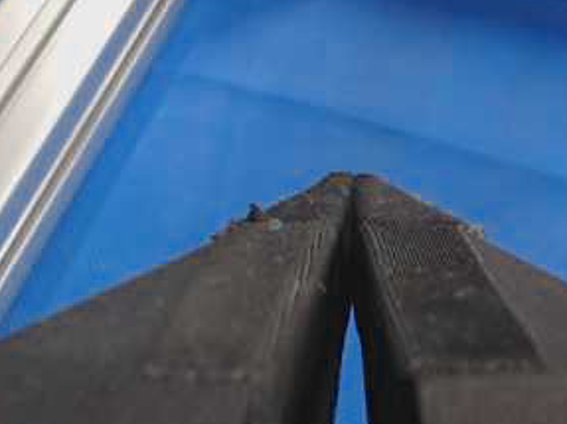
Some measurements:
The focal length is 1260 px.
Q1. Let me know the depth of the point at [111, 111]. In mm, please. Digits only.
A1. 284

Q2. Let me know the depth of the point at [488, 415]. In mm, please. Digits only.
A2. 74

Q3. Let me know the depth of the point at [277, 241]. In mm, please. Digits only.
A3. 118

Q4. Let me know the depth of the point at [24, 75]. In mm, please. Digits only.
A4. 261

Q5. Let me know the depth of the point at [153, 377]. In mm, please. Digits only.
A5. 79

Q6. Let me know the depth of the point at [22, 141]. In mm, please. Digits only.
A6. 248

Q7. the point at [394, 93] further than 100mm from cam
Write 1 for yes and 0 for no.
A7. 1

Q8. What is the distance between the point at [111, 111] and the point at [153, 377], measured point to point? In mm, please. Digits only.
A8. 209

